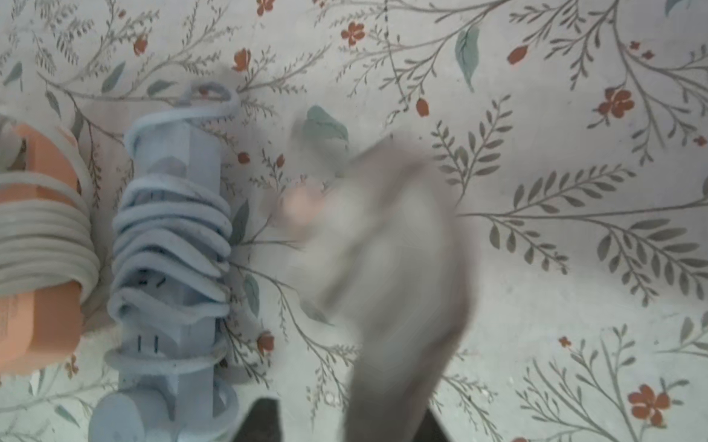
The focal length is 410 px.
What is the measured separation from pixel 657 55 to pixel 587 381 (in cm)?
13.3

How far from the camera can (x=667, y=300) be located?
0.165 m

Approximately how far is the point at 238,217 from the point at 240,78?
0.089 metres

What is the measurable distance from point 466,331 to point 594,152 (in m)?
0.093

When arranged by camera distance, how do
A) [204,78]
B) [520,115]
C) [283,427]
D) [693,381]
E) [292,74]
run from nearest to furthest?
[693,381] < [520,115] < [283,427] < [292,74] < [204,78]

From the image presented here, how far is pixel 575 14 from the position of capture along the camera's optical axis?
19.1 cm

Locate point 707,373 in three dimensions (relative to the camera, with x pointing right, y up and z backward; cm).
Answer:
(13.0, -5.2, -15.8)

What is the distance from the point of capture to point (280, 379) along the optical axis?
223 mm

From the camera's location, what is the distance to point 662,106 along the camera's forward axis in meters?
0.173

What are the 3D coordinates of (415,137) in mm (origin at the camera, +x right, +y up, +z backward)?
(32, 42, -213)

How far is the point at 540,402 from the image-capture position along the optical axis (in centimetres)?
17.6

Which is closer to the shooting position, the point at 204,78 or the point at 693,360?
the point at 693,360

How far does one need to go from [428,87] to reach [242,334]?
166 mm

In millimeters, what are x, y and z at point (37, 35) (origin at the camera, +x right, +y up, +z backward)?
(-307, 168, -370)

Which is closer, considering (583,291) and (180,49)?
(583,291)

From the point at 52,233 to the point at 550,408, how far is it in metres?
0.291

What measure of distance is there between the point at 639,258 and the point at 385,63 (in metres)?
0.149

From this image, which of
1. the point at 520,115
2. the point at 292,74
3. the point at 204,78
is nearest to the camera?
the point at 520,115

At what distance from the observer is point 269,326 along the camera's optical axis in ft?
0.753

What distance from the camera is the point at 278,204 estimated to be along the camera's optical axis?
239 mm

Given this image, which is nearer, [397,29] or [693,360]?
[693,360]

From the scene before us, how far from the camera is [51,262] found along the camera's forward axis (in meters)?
0.242

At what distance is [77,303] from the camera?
259 mm
